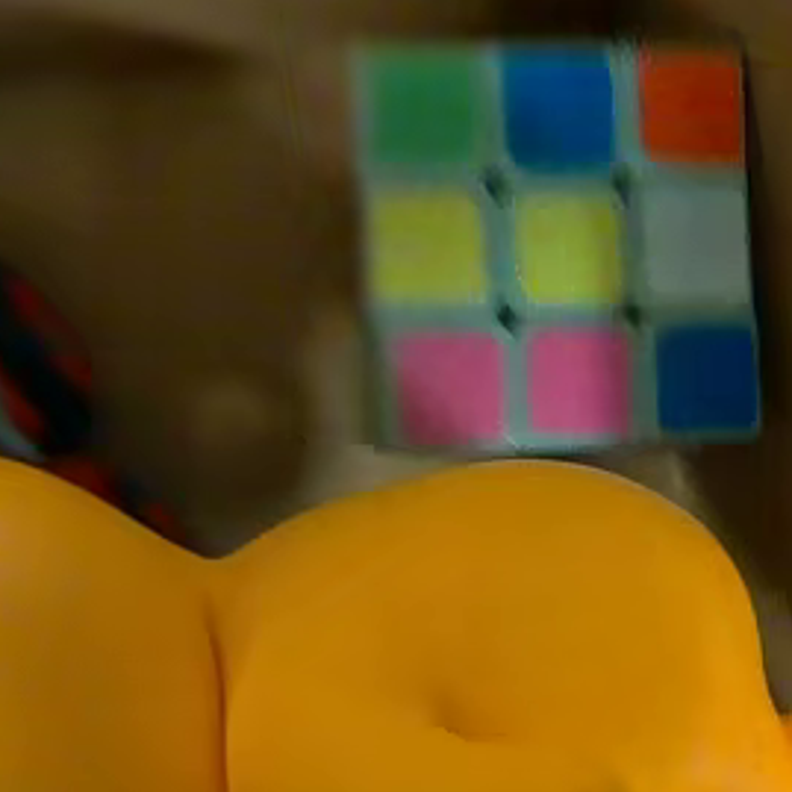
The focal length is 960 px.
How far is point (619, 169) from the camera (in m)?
0.13
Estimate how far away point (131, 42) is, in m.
0.17
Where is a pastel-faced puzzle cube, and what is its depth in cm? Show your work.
Location: (549, 154)
Edge pixels: (363, 255), (745, 233)
Apparent size = √((745 − 363)² + (255 − 233)²) = 383 px
True size ≈ 5.4 cm
Distance from the camera = focal length × true size ÷ apparent size = 960 × 5.4 ÷ 383 = 13.5 cm
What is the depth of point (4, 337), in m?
0.15
